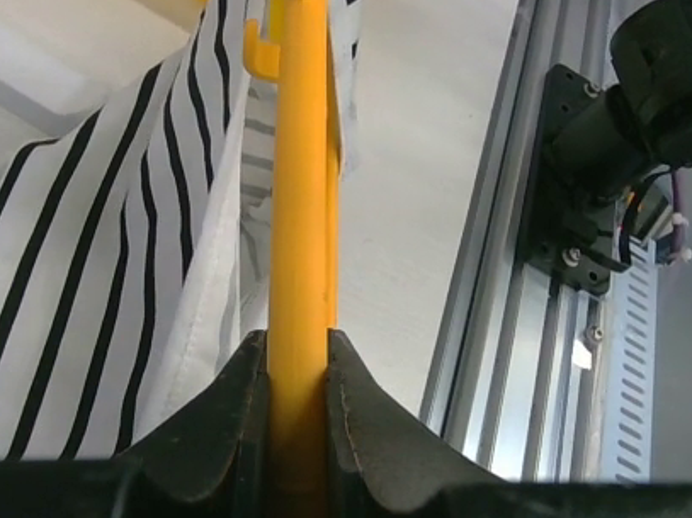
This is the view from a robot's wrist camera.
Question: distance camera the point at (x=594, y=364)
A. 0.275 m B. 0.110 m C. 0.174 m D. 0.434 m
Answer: D

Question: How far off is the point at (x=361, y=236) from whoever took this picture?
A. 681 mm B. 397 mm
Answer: B

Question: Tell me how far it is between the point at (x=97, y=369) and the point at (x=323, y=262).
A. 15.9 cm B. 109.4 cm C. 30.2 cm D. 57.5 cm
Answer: A

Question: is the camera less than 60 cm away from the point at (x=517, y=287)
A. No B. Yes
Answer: B

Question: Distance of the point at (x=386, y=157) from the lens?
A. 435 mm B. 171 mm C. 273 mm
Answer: A

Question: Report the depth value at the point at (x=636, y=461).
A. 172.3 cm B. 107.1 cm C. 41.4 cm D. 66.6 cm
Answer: C

